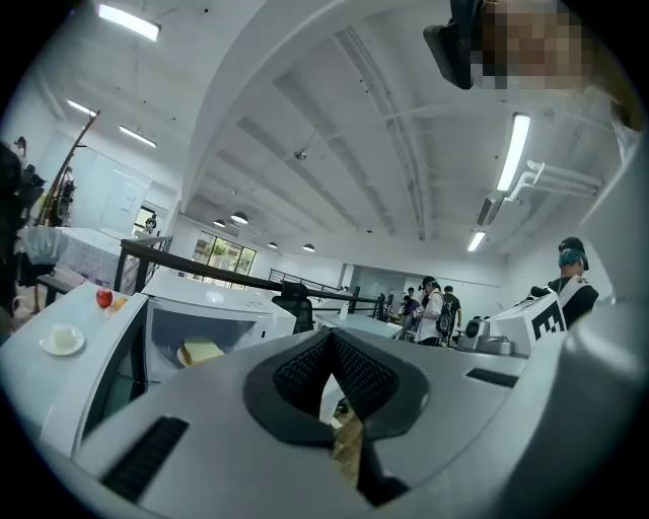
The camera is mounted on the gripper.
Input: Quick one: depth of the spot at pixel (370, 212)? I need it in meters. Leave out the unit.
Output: 4.51
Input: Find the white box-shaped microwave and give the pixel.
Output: (214, 303)
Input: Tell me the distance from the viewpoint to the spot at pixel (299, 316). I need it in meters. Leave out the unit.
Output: 1.34
